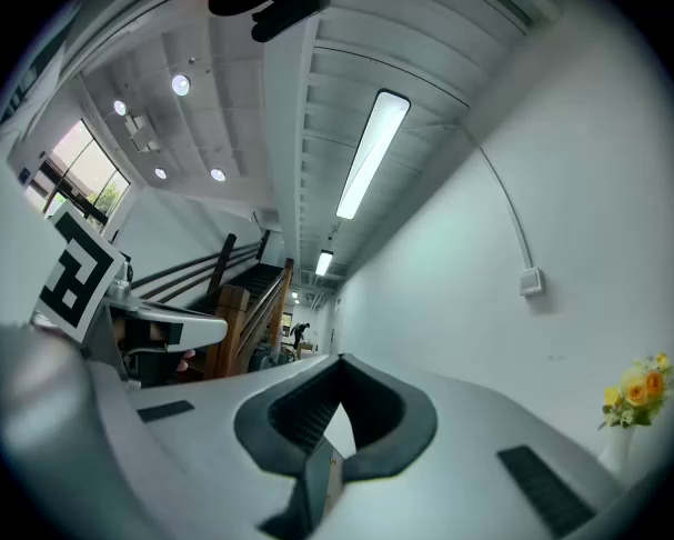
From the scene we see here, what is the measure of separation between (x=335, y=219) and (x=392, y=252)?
1030 millimetres

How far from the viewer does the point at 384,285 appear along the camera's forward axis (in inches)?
69.79

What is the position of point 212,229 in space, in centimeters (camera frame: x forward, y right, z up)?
(269.7, -232.9, 75.4)

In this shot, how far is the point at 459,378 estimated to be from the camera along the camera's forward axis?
620 millimetres

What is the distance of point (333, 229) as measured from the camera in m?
2.631

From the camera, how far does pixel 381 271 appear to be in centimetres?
194.5

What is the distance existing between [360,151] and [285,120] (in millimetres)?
579

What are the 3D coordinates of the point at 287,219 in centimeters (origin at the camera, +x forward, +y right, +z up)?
(211.3, -65.8, 66.3)

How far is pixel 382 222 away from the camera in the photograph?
7.414 feet

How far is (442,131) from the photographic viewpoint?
0.983 metres

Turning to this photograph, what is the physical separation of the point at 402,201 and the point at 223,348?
82.89 inches

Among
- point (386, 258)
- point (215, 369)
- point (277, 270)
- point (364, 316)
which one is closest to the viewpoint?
point (215, 369)

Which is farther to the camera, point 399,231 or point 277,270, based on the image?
point 277,270

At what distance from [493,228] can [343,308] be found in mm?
3125

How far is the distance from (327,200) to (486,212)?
1.737 meters

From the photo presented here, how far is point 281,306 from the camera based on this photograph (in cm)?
306.5

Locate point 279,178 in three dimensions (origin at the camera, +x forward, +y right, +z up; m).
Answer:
(1.470, -0.563, 0.889)

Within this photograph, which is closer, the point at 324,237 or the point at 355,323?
the point at 355,323

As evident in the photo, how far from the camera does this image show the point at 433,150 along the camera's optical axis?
3.816ft

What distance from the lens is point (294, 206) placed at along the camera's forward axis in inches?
72.89

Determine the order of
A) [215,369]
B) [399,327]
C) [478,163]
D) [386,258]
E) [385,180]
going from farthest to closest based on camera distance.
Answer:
[386,258] → [385,180] → [399,327] → [215,369] → [478,163]

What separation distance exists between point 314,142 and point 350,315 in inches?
99.04

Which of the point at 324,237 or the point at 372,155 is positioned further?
the point at 324,237
